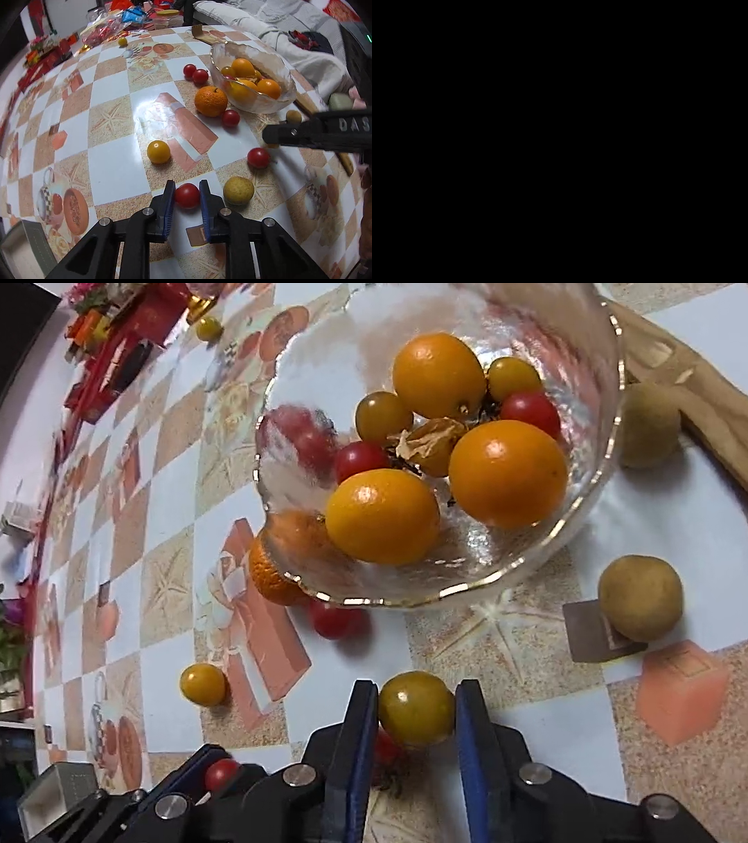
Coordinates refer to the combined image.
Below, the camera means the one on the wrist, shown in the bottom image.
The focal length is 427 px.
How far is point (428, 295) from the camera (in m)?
0.134
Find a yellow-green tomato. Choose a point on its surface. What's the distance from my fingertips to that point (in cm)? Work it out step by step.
Where the fingertips would meet: at (418, 704), depth ≈ 12.9 cm
Yellow-green tomato: at (417, 708), depth ≈ 11.6 cm
Ahead = object depth - fingertip depth = 11.6 - 12.9 = -1.3 cm
Right of the fingertips ≈ 0.0 cm
Down from the fingertips ≈ -0.3 cm
Distance = √(ahead² + right² + down²) = √((-1.3)² + 0.0² + (-0.3)²) = 1.3 cm
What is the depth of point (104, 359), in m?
1.553
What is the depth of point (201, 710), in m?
0.195
